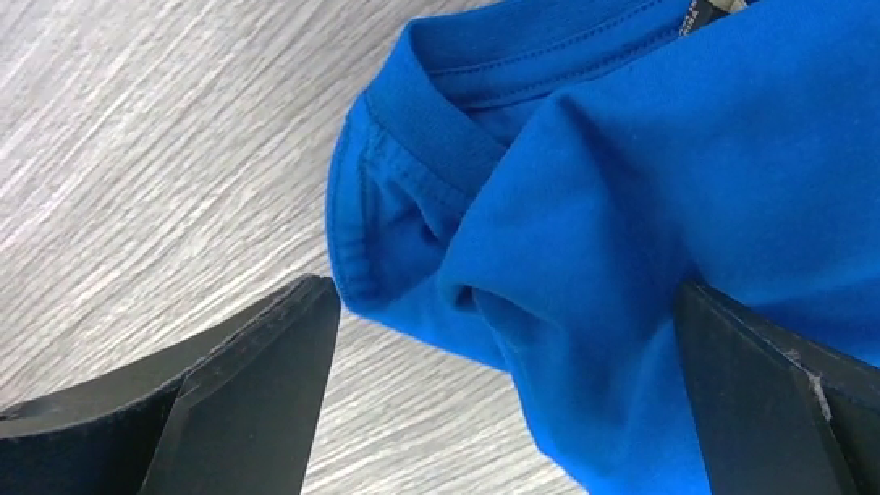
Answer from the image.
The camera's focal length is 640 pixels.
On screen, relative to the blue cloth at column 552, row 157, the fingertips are lower.
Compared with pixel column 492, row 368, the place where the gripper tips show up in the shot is higher.
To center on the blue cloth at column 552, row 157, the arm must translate right.
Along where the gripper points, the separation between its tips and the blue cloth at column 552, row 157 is 11 mm.
